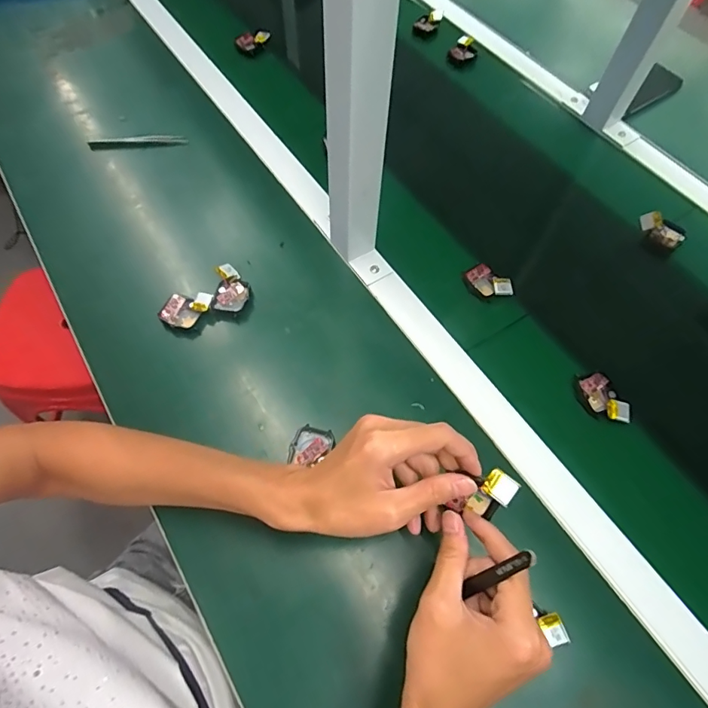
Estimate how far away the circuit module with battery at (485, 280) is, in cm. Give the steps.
Edge pixels: (467, 270), (511, 296)
Physical size ≈ 5.8 cm
Apparent size = √((511 - 467)² + (296 - 270)²) = 51 px
Focal length ≈ 450 px
Distance = focal length · physical size / apparent size = 450 · 5.8 / 51 = 51.2 cm
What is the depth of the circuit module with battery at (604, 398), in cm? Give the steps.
Edge pixels: (588, 374), (628, 423)
Physical size ≈ 6.5 cm
Apparent size = √((628 - 588)² + (423 - 374)²) = 63 px
Distance = focal length · physical size / apparent size = 450 · 6.5 / 63 = 46.4 cm
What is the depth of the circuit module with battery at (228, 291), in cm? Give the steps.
Edge pixels: (229, 263), (229, 312)
Physical size ≈ 5.5 cm
Apparent size = 312 - 263 = 49 px
Distance = focal length · physical size / apparent size = 450 · 5.5 / 49 = 50.5 cm
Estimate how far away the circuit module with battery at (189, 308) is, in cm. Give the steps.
Edge pixels: (160, 311), (208, 311)
Physical size ≈ 5.2 cm
Apparent size = 208 - 160 = 48 px
Distance = focal length · physical size / apparent size = 450 · 5.2 / 48 = 48.8 cm
